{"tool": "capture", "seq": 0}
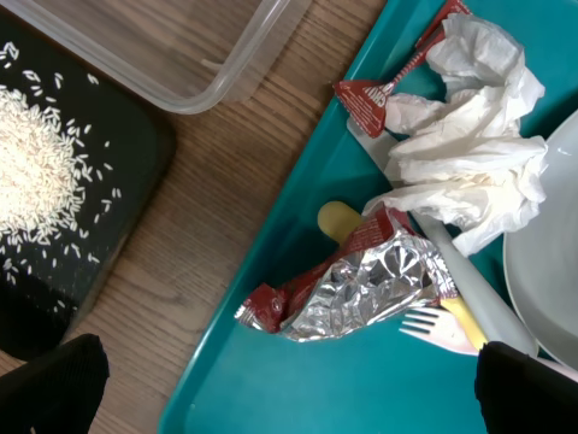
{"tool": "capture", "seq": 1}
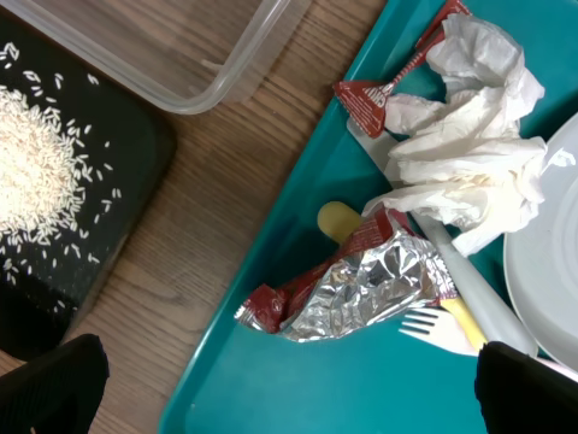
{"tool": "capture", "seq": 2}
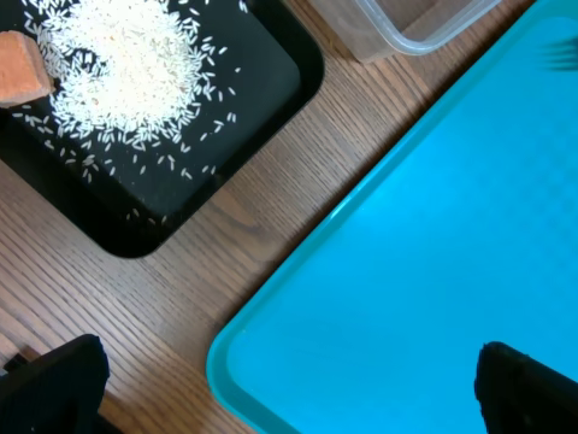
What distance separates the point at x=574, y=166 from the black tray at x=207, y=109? 28.8cm
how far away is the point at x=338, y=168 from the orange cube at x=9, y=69 22.1cm
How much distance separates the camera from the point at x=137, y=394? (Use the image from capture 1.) 29.8cm
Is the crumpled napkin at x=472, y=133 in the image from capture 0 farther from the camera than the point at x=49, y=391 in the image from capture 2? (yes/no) yes
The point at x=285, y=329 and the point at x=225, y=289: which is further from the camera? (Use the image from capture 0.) the point at x=225, y=289
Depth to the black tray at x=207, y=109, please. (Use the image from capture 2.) 27.4cm
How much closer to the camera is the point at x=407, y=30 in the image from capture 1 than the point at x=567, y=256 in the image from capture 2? 10.2cm
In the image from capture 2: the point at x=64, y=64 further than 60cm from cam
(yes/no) no
